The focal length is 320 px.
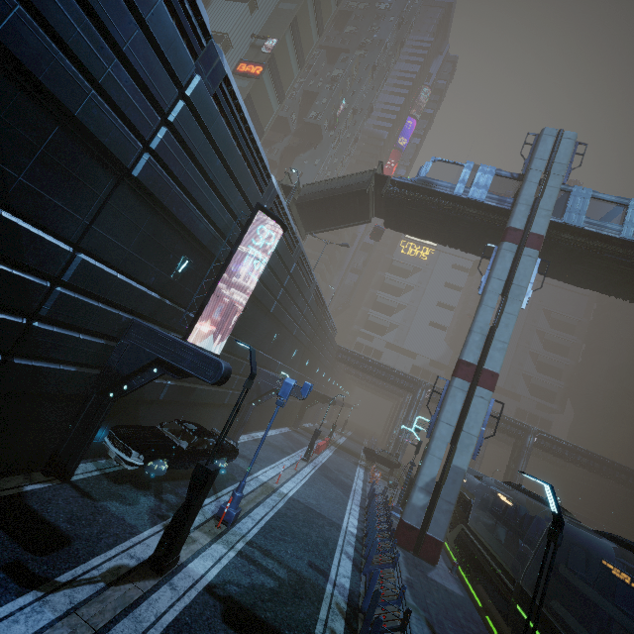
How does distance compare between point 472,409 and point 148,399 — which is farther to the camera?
point 472,409

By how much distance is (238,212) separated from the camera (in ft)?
42.3

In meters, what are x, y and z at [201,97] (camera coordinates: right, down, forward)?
(-3.38, -6.42, 9.28)

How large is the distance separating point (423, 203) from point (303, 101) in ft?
142

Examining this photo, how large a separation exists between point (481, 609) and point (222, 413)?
1654 centimetres

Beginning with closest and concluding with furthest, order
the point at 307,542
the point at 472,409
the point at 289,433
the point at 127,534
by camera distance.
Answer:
the point at 127,534 < the point at 307,542 < the point at 472,409 < the point at 289,433

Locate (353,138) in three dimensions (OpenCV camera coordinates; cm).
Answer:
(676, -3342, 5925)

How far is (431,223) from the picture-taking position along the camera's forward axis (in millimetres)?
24297

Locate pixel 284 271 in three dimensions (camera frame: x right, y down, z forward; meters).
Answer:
(-1.95, -2.73, 19.22)

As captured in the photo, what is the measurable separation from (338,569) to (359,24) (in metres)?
76.6

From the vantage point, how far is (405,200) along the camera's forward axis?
910 inches

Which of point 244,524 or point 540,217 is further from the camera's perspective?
point 540,217

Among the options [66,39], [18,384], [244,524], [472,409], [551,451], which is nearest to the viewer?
[66,39]

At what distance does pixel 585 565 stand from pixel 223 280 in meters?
17.2

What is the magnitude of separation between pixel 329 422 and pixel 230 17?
62.5 metres

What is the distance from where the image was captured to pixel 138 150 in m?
8.13

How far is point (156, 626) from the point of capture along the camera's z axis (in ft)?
20.2

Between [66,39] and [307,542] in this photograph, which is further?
[307,542]

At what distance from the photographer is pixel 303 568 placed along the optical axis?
33.9 feet

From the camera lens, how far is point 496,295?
18.6 metres

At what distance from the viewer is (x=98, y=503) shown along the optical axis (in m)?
8.84

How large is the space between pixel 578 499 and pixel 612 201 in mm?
47028

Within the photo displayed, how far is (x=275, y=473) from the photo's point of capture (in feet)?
60.4
